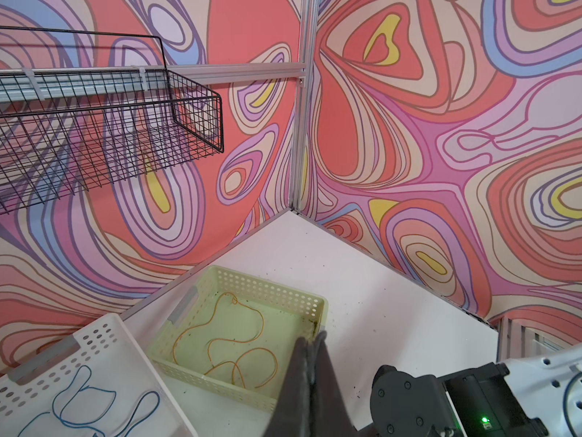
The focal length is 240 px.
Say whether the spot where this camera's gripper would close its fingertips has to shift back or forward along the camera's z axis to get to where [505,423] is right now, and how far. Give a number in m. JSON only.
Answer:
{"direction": "forward", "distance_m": 0.130}

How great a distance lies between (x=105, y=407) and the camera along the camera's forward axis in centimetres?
45.1

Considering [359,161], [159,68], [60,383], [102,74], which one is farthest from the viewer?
[359,161]

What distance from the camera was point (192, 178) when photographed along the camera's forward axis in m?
0.619

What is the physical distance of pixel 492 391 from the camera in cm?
24.4

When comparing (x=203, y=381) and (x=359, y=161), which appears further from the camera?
(x=359, y=161)

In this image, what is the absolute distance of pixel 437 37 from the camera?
48.8 cm

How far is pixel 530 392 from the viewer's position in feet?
0.742

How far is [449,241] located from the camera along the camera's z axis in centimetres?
63.8

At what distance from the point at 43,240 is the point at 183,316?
0.267 metres

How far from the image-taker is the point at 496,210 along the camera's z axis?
53.7 cm

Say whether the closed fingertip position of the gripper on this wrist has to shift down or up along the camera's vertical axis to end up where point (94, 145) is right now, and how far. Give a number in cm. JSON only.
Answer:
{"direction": "up", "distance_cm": 16.9}

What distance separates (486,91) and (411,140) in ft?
0.556

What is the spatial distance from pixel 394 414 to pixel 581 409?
0.535ft

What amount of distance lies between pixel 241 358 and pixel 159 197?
1.237ft

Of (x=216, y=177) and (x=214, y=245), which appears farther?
(x=214, y=245)

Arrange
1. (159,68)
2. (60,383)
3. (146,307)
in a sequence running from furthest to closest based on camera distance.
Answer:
1. (146,307)
2. (60,383)
3. (159,68)

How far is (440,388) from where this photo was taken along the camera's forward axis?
0.222 metres

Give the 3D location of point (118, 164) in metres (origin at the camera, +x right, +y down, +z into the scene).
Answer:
(-0.328, -0.097, 0.489)

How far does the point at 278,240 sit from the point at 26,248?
0.542m

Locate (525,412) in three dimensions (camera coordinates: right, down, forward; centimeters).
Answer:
(22.6, 17.4, 22.2)

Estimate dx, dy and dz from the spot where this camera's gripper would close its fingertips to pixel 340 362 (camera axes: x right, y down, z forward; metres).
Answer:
(0.102, 0.239, 0.428)

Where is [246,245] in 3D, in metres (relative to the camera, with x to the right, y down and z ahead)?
(-0.136, 0.079, 0.778)

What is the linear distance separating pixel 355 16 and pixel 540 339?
88.6 cm

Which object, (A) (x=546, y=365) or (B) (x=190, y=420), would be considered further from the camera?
(B) (x=190, y=420)

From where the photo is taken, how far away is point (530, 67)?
41.4 centimetres

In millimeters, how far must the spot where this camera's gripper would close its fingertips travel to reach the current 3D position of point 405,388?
206
